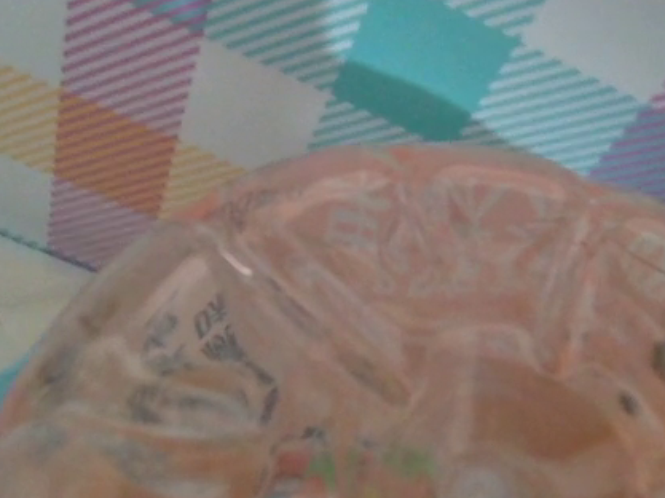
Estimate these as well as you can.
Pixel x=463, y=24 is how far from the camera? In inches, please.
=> 13.7 inches
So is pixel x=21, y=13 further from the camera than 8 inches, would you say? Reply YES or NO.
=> YES
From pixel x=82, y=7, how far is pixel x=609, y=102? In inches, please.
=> 13.1 inches
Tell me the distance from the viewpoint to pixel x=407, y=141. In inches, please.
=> 16.3 inches
